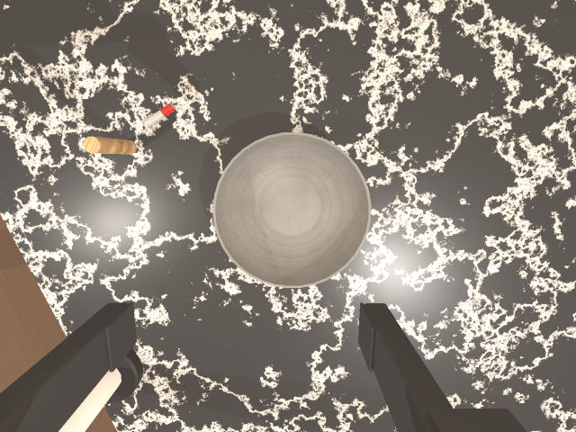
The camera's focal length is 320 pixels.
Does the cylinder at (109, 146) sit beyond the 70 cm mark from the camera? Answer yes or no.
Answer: no
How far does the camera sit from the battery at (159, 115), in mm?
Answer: 413 mm
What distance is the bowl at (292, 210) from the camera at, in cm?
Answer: 44.0 cm
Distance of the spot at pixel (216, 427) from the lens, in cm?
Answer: 50.7 cm
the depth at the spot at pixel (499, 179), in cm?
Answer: 43.5 cm
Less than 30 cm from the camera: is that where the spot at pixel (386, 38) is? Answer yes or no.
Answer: no
